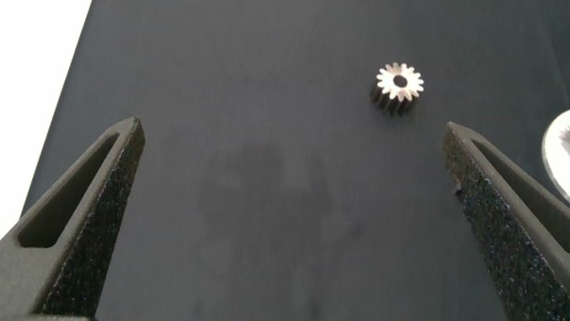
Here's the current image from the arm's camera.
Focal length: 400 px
What depth would a depth sensor at the camera report for the spot at pixel (52, 205) (centimetres)? Just the number. 8.4
Check which of the spot at pixel (111, 219) and the spot at pixel (402, 42) is farther from the camera. spot at pixel (402, 42)
what is distance of the spot at pixel (195, 62) to the camera
Use centimetres. Just the number. 46.5
